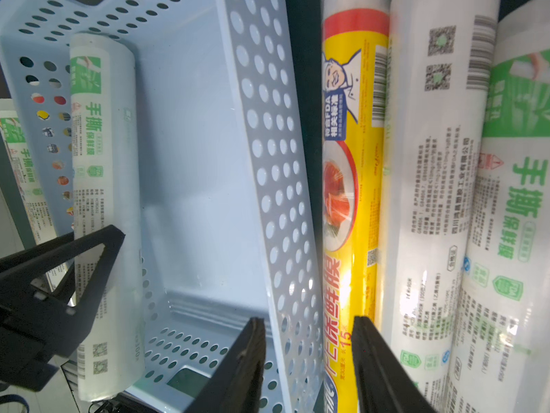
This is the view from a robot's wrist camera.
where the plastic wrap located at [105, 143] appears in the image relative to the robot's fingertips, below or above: above
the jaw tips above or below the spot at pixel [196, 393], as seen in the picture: above
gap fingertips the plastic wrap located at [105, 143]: 9 inches
